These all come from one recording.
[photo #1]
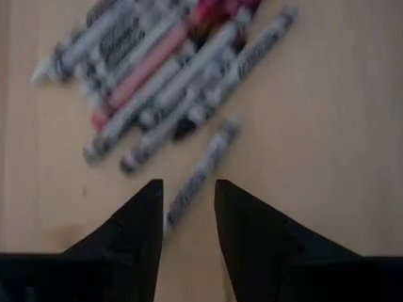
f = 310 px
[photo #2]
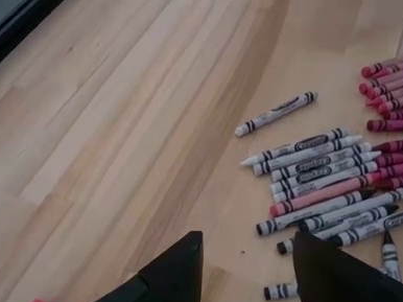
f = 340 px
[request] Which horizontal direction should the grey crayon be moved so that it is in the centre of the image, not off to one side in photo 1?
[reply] right
